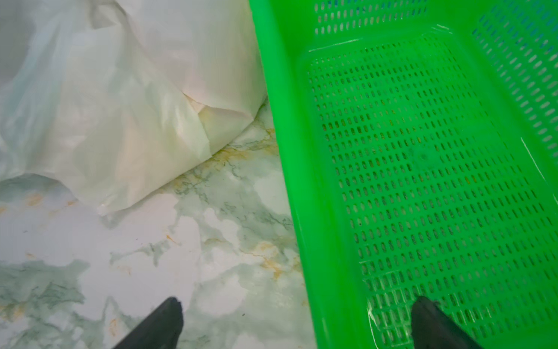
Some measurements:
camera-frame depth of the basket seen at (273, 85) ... 15.8 cm
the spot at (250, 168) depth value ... 24.8 cm
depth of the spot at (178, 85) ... 20.2 cm
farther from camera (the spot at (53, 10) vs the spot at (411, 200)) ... The spot at (411, 200)
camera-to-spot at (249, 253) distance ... 22.0 cm
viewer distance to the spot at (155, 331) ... 8.0 cm
